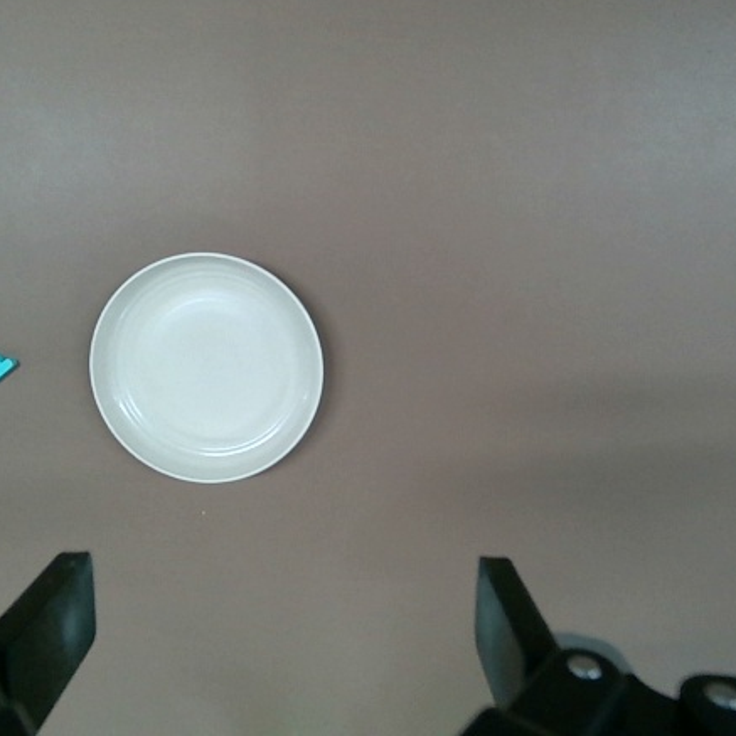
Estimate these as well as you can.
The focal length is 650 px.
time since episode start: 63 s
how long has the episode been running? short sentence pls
The episode has been running for 63 s.

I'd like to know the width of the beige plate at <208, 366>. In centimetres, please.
20.0cm.

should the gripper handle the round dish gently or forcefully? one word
Gently

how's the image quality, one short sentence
It's a bit soft and grainy with dull, uneven lighting, but the main things are easy to make out.

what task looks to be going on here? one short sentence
The gripper is open over a table with a plate on it, possibly about to pick something up or place it, but the exact task isn't clear.

